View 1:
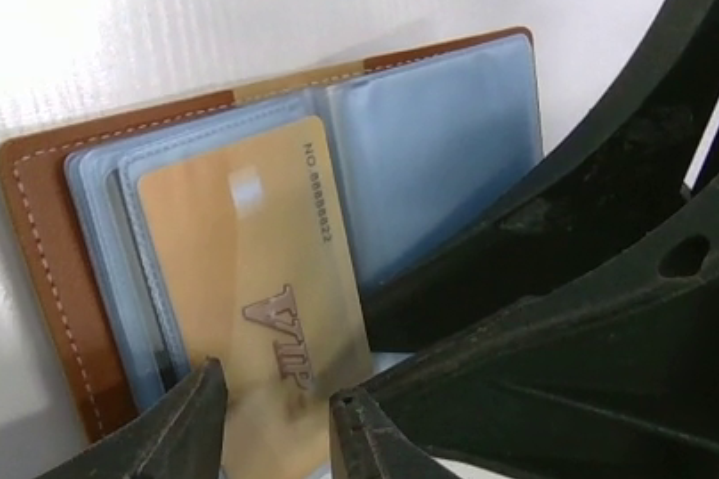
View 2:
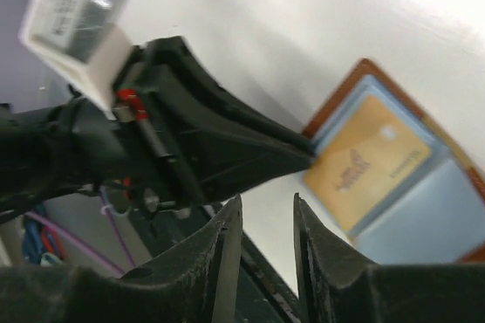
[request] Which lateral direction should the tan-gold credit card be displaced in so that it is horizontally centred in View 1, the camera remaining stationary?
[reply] right
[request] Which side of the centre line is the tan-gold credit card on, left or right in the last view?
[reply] right
